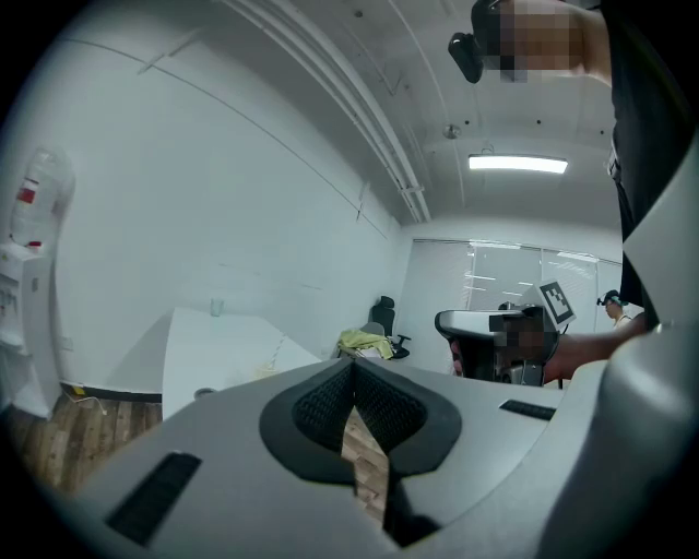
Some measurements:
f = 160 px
| pixel (x=270, y=355) distance to camera | 2 feet |
| pixel (x=427, y=236) distance from lens | 9 feet |
| depth at pixel (x=402, y=236) | 10 feet |
| pixel (x=485, y=257) depth | 7 feet |
| nearer the camera, pixel (x=416, y=227) or pixel (x=229, y=375) | pixel (x=229, y=375) |
| direct distance pixel (x=416, y=227)–pixel (x=229, y=375) | 10 feet |
